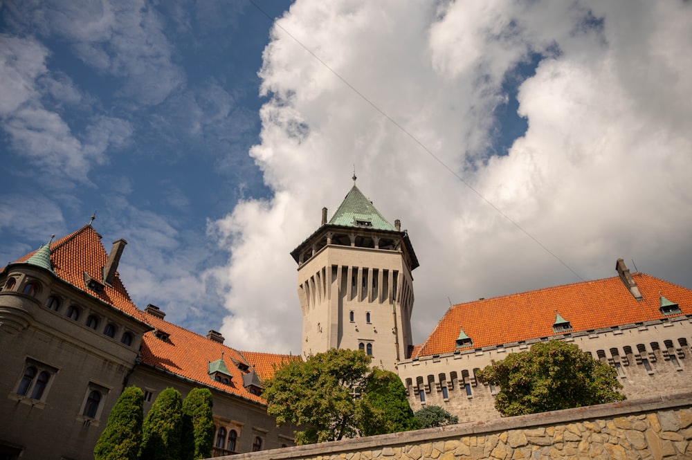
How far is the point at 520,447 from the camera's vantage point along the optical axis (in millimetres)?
9359

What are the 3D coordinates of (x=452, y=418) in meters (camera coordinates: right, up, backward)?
(8.03, -14.13, -33.78)

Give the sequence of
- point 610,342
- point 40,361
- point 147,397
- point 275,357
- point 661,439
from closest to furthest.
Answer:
point 661,439
point 40,361
point 147,397
point 610,342
point 275,357

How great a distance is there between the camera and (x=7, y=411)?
2050 cm

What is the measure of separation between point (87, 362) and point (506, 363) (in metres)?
24.3

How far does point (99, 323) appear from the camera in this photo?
85.2 feet

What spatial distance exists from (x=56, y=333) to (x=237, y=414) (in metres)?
13.3

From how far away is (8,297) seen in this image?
21.9 meters

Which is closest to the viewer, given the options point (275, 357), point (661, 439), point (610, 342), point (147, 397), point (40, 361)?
point (661, 439)

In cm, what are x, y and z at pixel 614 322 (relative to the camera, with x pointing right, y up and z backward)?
(2091, -723, -3509)

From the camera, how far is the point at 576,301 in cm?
3906

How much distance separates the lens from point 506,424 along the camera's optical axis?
379 inches

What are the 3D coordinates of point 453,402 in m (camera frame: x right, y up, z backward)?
(8.42, -13.54, -35.22)

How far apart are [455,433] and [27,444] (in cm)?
2082

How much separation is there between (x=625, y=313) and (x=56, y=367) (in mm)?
38969

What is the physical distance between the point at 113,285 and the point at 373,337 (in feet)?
69.5

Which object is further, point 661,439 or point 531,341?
point 531,341

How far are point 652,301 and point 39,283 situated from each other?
42.0 m

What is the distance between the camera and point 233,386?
33.2 metres

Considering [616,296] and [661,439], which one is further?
[616,296]

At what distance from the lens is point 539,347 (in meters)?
27.0

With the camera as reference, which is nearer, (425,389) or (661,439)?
(661,439)

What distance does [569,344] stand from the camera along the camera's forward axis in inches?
1064
